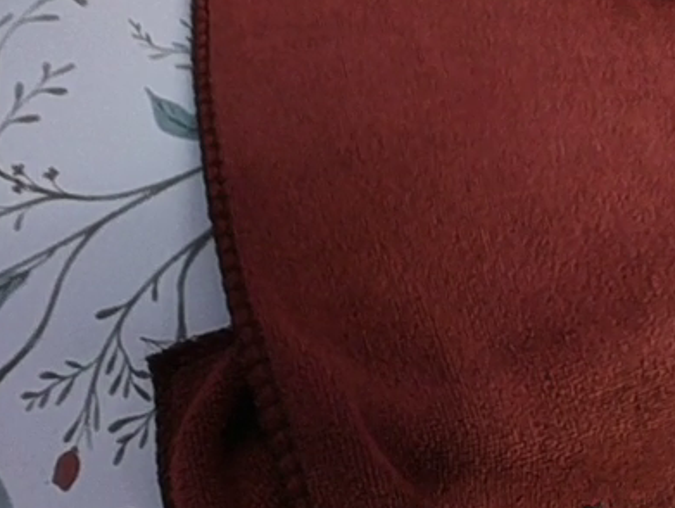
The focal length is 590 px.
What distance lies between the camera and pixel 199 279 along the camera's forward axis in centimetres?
14.1

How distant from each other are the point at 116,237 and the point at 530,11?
141 millimetres

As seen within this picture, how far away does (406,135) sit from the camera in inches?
5.98

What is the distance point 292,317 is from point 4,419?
7.7 cm

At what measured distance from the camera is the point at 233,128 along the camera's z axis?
151 millimetres

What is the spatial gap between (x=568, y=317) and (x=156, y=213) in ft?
0.346

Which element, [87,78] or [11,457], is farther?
[87,78]

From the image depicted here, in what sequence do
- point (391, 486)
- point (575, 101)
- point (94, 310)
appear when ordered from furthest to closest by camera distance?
point (575, 101) → point (94, 310) → point (391, 486)

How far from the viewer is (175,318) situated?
0.451ft

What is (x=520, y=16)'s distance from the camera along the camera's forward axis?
0.169 meters

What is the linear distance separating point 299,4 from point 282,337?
0.329ft

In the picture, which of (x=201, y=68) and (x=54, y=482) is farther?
(x=201, y=68)

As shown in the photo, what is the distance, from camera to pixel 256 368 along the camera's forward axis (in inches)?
4.82

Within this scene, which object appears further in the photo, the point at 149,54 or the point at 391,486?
the point at 149,54

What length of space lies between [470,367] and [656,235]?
0.218 ft

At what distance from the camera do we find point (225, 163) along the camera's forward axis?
147 mm

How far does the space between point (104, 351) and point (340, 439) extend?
6.1cm

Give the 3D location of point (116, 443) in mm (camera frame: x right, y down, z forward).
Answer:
(-52, 44, 128)

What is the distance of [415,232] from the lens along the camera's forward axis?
14.1 cm

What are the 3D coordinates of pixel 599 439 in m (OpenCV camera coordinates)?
(0.060, 0.043, 0.121)

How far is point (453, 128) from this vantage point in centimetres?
15.3

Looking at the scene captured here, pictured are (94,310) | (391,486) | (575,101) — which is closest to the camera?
(391,486)

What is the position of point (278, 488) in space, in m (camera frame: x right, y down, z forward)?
(-0.012, 0.048, 0.113)
